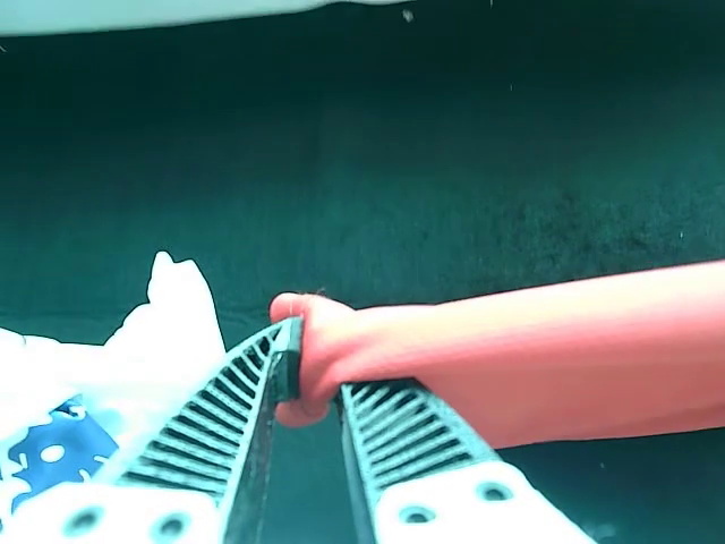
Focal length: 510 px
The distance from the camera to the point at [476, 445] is 8.7 centimeters.
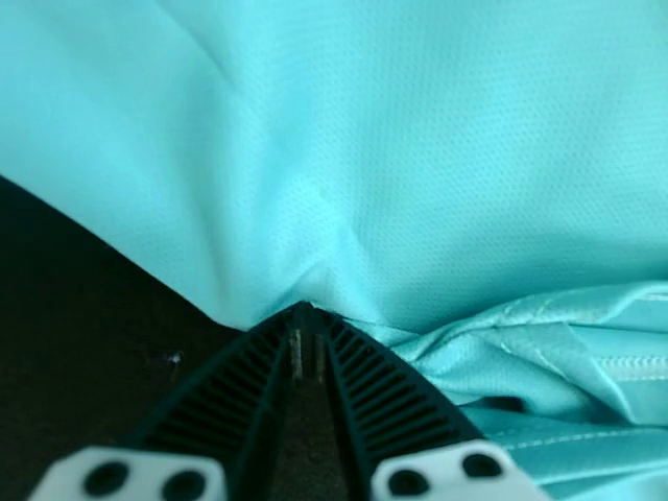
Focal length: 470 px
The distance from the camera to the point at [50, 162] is 13.2 centimeters.
